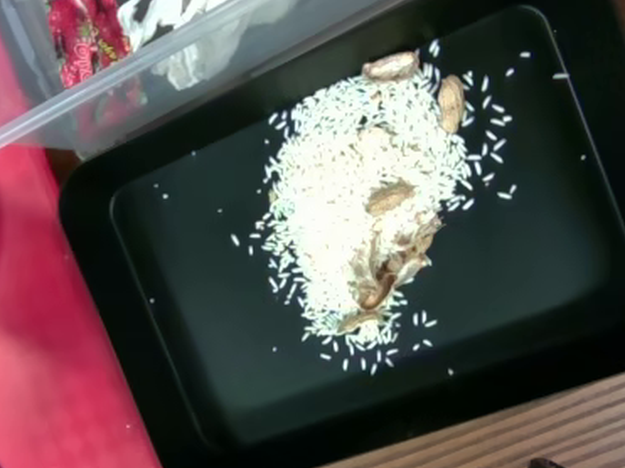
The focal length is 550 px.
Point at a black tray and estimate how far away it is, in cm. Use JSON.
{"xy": [570, 293], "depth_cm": 27.3}
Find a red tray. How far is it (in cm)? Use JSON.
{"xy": [12, 345], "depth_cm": 33.8}
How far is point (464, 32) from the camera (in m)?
0.27
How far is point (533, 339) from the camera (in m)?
0.28
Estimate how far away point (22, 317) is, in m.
0.34
